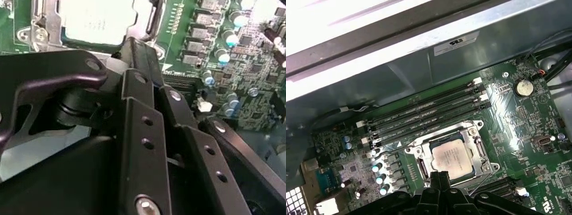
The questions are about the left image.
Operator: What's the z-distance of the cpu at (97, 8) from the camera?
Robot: The cpu at (97, 8) sits about 191 millimeters away.
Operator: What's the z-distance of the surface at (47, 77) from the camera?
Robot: The surface at (47, 77) sits about 94 millimeters away.
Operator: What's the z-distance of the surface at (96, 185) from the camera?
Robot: The surface at (96, 185) sits about 76 millimeters away.
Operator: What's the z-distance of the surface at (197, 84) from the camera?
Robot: The surface at (197, 84) sits about 240 millimeters away.
